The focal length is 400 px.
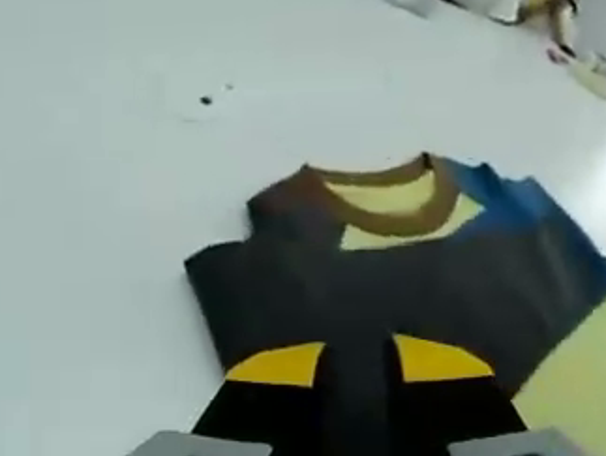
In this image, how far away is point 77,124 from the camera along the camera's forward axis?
23.2 centimetres

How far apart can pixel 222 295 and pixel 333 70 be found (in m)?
0.30

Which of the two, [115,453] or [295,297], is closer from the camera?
[115,453]

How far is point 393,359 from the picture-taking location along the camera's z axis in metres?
0.10

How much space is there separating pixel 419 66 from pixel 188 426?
0.52 m

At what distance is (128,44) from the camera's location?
1.045 ft

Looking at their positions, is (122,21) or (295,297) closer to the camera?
(295,297)

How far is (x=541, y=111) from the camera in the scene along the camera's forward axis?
562mm

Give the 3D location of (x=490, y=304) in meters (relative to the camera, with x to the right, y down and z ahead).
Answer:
(0.114, 0.052, 0.226)

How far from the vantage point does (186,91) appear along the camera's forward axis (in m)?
0.29

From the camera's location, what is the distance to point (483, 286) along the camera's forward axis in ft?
0.77

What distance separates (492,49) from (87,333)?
3.112 feet

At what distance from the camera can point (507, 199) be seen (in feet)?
1.04

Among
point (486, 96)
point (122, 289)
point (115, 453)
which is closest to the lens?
point (115, 453)

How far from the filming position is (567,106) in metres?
0.68

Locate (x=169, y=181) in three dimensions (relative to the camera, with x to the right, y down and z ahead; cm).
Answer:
(-8.0, -2.5, 22.9)

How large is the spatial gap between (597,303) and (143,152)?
35.3 centimetres
